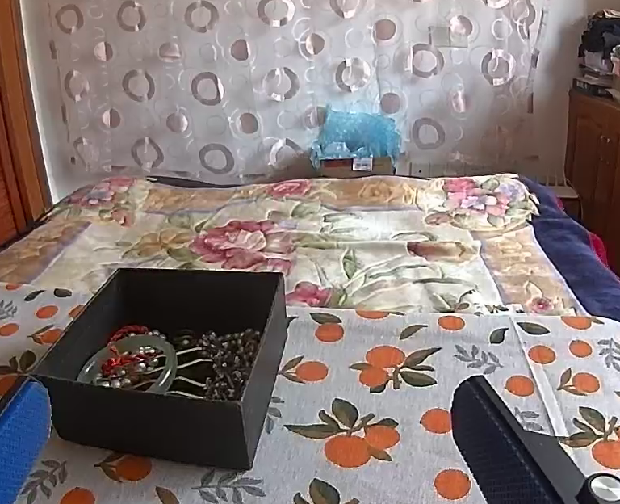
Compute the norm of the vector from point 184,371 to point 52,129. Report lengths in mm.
2267 mm
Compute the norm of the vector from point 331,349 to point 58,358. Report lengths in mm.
186 mm
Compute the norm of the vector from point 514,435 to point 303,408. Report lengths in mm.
228 mm
